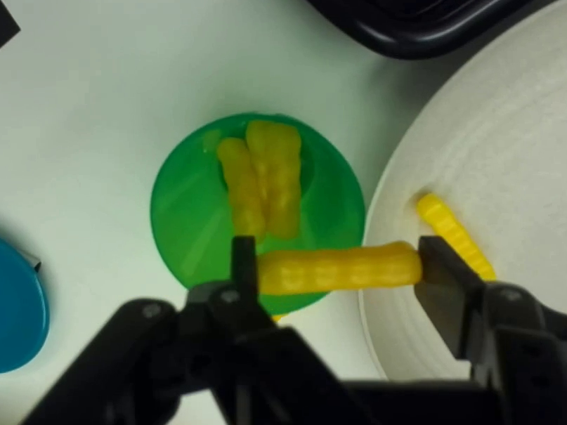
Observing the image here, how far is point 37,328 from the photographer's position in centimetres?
28.6

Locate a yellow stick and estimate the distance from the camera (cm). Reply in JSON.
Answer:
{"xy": [348, 270], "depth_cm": 15.2}

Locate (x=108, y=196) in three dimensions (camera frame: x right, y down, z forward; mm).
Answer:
(-93, -9, 268)

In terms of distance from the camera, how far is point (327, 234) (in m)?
0.220

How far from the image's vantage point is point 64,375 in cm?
9.5

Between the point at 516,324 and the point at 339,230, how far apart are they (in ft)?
0.334

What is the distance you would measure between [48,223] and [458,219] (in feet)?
0.708

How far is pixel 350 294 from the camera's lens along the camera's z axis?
0.286 metres

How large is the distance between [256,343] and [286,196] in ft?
0.427

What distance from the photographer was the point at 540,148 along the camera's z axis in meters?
0.252

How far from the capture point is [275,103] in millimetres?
250

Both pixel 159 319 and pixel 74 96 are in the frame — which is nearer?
pixel 159 319

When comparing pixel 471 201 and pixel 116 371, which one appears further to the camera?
pixel 471 201

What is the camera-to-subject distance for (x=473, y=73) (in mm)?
217

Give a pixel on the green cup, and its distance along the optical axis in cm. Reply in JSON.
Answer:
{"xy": [187, 227], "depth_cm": 21.7}

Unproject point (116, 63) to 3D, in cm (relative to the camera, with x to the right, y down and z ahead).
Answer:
(-8.2, -7.3, 24.5)

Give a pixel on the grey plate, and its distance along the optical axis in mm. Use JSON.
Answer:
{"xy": [559, 158], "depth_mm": 253}

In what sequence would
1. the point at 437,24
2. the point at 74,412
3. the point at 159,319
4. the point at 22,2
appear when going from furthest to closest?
the point at 22,2, the point at 437,24, the point at 159,319, the point at 74,412

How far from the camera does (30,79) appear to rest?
24.8 centimetres

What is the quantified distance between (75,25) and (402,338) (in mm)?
228
